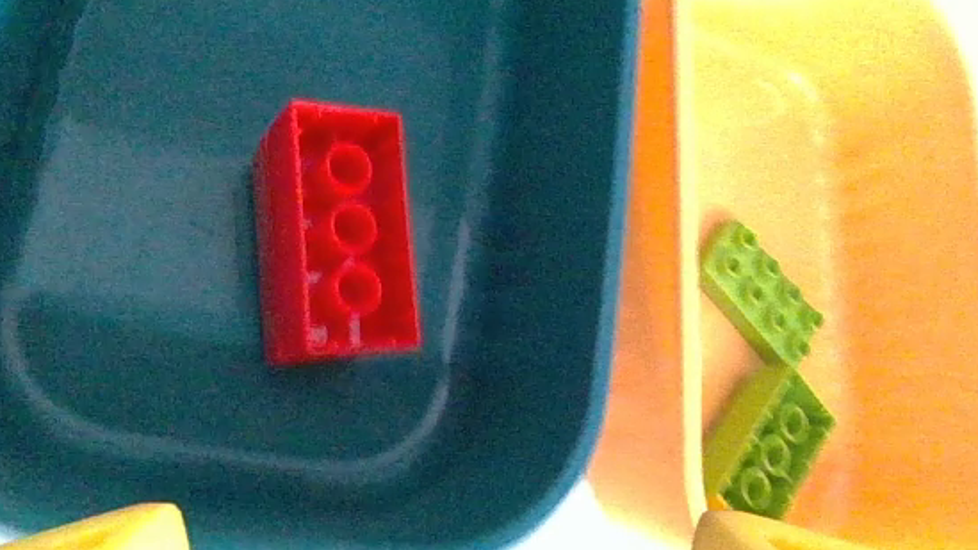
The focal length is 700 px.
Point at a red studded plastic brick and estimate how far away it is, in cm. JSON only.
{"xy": [328, 171], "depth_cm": 18.0}
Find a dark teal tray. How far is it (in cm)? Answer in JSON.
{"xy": [130, 11], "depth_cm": 20.9}
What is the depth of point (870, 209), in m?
0.313
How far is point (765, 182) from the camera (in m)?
0.313
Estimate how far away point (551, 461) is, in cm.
17.7
